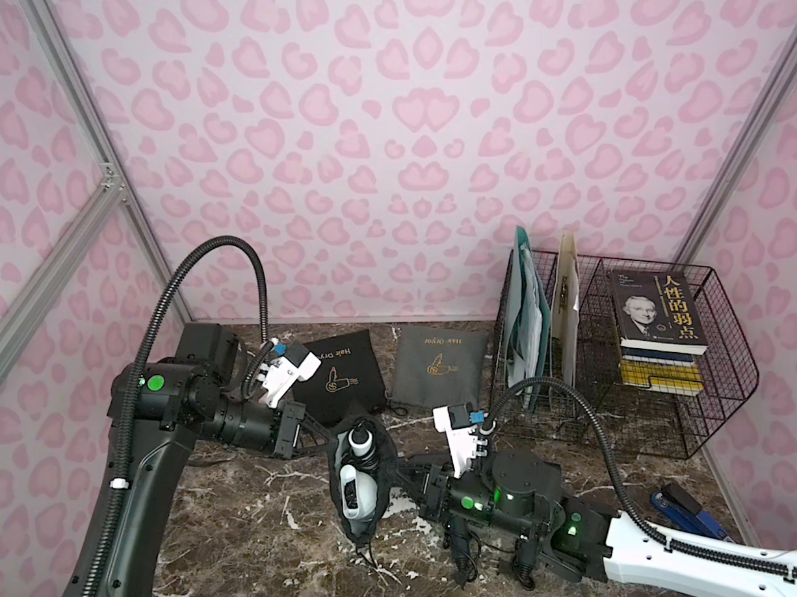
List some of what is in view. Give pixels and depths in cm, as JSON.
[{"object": "yellow striped book", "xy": [680, 371], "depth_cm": 96.0}, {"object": "black wire file rack", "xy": [640, 352], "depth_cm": 92.0}, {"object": "grey hair dryer pouch", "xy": [435, 368], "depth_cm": 113.6}, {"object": "black portrait book", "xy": [660, 312], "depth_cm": 93.6}]
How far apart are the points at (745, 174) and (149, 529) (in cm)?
115.0
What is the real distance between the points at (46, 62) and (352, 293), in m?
0.702
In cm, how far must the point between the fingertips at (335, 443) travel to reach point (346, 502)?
8.7
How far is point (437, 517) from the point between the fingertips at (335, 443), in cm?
16.4
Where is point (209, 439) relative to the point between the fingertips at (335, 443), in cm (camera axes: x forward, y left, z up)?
-10.1, 12.8, 2.2
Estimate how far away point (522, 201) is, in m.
1.035
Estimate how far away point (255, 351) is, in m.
1.182
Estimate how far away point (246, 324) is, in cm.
124.2
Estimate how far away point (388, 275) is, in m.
1.173
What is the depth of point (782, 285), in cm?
87.7
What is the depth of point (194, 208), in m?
1.036
